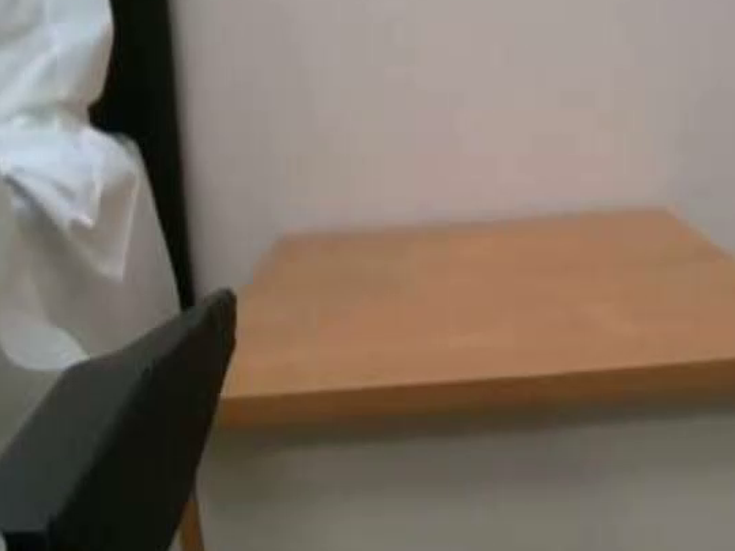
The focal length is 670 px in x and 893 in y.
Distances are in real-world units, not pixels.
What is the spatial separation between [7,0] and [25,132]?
83mm

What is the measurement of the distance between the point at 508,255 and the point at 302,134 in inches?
9.54

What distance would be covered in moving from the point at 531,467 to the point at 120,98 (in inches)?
18.05

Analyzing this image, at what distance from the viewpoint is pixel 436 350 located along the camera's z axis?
394 millimetres

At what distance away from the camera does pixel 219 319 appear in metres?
0.115

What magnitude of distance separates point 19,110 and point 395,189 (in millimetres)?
334

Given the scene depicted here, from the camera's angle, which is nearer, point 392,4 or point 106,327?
point 106,327

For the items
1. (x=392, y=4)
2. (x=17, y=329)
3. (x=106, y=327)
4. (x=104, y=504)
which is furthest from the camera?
(x=392, y=4)

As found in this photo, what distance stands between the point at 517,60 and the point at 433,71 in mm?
84

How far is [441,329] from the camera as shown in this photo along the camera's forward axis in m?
0.421

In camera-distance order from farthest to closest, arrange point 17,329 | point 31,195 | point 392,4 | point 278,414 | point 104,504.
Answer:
point 392,4, point 31,195, point 278,414, point 17,329, point 104,504

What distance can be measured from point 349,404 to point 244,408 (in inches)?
2.21

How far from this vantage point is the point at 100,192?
46.5 centimetres

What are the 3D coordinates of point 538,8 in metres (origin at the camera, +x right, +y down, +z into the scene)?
(0.167, -0.197, 0.647)

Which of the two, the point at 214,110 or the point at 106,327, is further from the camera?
the point at 214,110

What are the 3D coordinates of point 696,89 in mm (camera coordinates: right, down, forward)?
(331, -142, 646)

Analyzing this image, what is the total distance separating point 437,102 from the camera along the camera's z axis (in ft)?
2.205

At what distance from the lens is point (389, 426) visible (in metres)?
0.378

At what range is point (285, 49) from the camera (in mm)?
676

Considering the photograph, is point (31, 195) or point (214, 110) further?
point (214, 110)

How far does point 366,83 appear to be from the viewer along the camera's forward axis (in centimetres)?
67.5

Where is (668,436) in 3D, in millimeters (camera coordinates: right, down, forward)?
(172, 69, 365)

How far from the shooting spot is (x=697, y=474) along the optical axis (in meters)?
0.369
